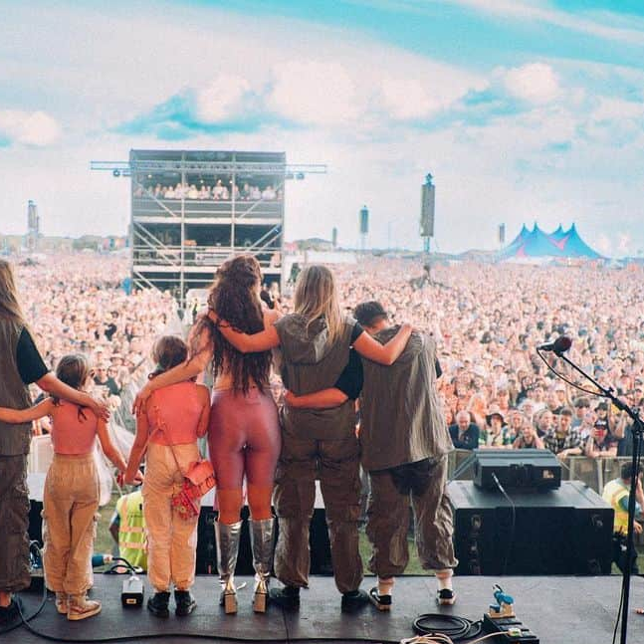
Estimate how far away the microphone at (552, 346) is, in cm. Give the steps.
Opposite edges: (537, 351), (570, 337)
Actual size parallel to the image plane ≈ 10.6 cm
Size in the image = √((570 − 537)² + (351 − 337)²) = 36 px
Focal length ≈ 820 px
Distance = focal length × actual size / size in the image = 820 × 10.6 / 36 = 241.4 cm
